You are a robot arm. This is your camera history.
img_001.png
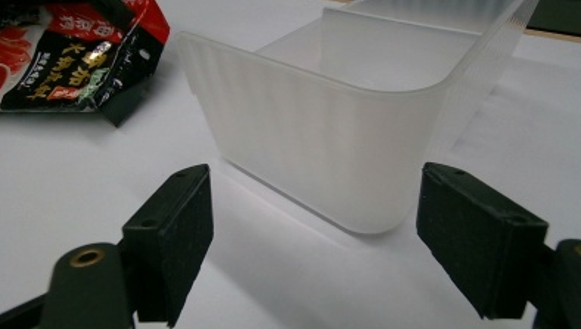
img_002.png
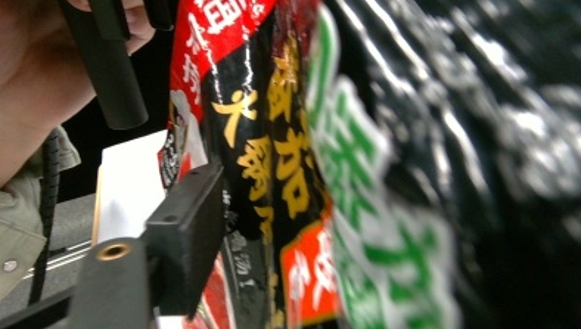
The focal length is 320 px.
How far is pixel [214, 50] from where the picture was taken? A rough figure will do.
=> 12cm
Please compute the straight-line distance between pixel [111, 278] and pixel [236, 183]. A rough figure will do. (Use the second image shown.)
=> 5cm
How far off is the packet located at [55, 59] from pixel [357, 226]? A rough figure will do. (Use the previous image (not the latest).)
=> 31cm
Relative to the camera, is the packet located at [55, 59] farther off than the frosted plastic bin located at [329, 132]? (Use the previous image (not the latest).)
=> yes
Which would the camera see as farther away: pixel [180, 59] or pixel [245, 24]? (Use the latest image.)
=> pixel [180, 59]
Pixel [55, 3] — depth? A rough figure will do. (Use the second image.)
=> 17cm
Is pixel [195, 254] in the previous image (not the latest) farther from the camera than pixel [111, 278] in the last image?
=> yes
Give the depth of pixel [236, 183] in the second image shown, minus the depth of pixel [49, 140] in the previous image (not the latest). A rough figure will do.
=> -14cm
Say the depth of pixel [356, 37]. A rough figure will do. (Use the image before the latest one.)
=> 25cm
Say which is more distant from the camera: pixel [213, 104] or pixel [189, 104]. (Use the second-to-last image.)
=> pixel [189, 104]
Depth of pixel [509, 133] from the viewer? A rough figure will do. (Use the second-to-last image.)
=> 23cm
